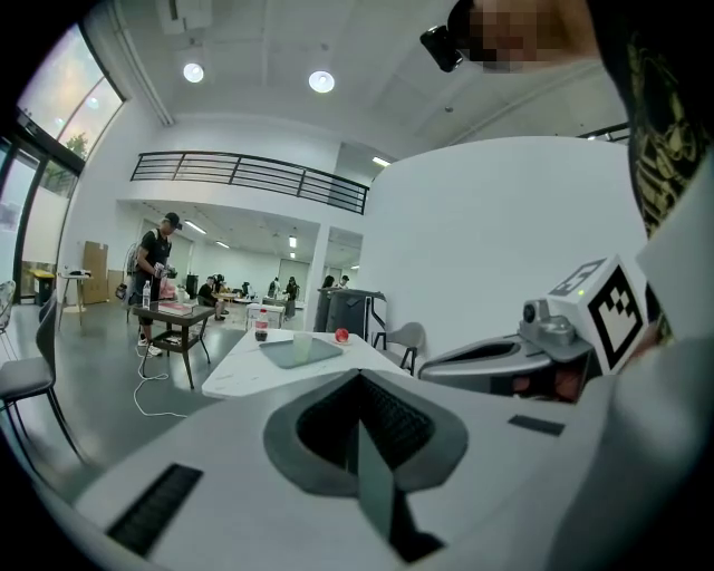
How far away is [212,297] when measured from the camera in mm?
3671

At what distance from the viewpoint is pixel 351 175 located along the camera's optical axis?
15.874ft

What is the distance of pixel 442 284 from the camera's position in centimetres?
152.8

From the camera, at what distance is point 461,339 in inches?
49.16

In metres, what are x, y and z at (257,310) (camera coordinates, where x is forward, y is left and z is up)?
(2.999, 1.970, -0.448)

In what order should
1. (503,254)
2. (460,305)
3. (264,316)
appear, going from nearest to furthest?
(264,316) → (503,254) → (460,305)

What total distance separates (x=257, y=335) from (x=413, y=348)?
4.078ft

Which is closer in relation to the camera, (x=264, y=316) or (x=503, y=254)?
(x=264, y=316)

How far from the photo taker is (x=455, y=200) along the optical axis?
4.759ft

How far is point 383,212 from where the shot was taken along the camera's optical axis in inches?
113.13

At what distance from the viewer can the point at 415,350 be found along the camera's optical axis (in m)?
1.433

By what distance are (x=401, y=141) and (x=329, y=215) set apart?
3.290 meters

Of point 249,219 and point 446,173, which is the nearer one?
point 446,173

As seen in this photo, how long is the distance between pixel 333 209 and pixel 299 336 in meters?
3.380

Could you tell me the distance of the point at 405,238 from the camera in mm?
2175

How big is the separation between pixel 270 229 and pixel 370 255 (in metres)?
3.061

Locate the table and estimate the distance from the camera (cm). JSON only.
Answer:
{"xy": [241, 373], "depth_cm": 44.1}

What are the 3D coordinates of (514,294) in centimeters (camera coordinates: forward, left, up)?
(90.6, -107.1, -4.9)
